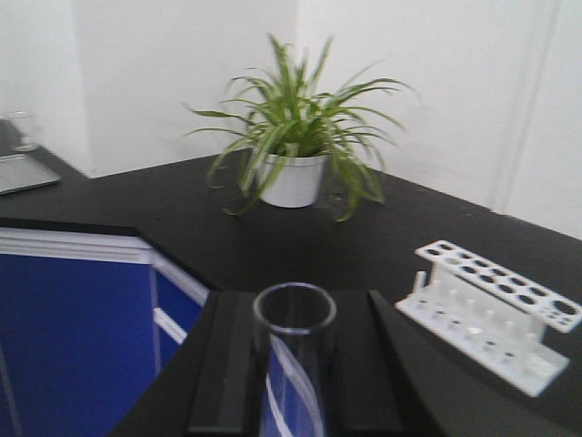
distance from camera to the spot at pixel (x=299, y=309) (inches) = 4.4
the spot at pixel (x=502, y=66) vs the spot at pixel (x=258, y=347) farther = spot at pixel (x=502, y=66)
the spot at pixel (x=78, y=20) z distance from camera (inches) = 38.2
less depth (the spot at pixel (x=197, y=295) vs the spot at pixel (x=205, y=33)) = spot at pixel (x=197, y=295)
